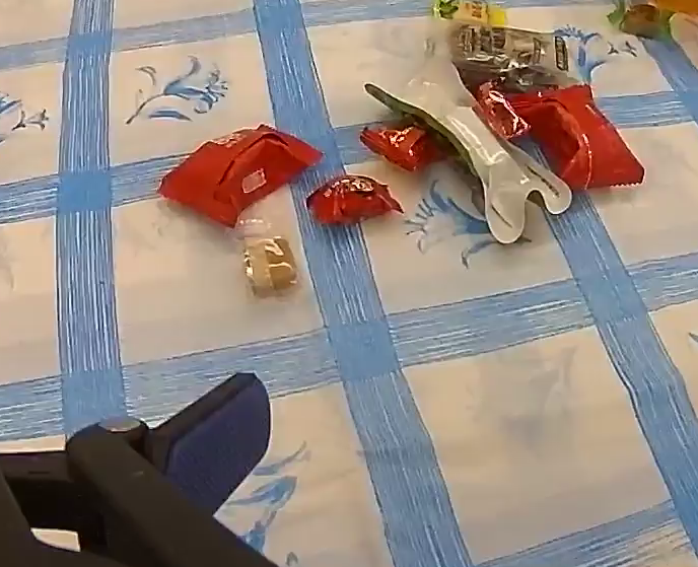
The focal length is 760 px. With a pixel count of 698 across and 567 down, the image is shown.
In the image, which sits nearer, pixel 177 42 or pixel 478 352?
pixel 478 352

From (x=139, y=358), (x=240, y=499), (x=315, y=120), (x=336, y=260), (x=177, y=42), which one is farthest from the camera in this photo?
(x=177, y=42)

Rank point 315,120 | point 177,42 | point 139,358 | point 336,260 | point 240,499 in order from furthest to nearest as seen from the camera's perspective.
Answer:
point 177,42 > point 315,120 > point 336,260 > point 139,358 > point 240,499

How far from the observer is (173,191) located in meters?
0.351

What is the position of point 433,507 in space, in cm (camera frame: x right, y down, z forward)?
(3.0, 8.7, 28.4)

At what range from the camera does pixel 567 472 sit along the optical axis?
0.292 meters

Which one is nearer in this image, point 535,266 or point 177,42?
point 535,266

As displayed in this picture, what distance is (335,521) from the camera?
0.921 feet

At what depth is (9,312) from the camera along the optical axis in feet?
1.067

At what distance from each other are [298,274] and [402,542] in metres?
0.128

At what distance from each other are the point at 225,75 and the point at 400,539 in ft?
0.870

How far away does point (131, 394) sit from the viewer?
0.307 meters

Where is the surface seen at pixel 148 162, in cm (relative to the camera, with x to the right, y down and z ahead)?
(-10.4, -5.9, 37.5)

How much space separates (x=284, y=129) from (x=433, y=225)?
9.6 centimetres

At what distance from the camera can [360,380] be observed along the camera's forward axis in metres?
0.313

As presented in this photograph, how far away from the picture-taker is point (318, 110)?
0.398 metres

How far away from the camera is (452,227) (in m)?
0.358

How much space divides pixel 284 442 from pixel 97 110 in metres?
0.214

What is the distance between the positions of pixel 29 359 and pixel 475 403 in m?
0.193

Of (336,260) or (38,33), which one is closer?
(336,260)

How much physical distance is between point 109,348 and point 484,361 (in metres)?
0.162

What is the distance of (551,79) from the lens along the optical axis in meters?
0.396

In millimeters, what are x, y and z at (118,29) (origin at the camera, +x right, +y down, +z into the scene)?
(-146, -149, 431)
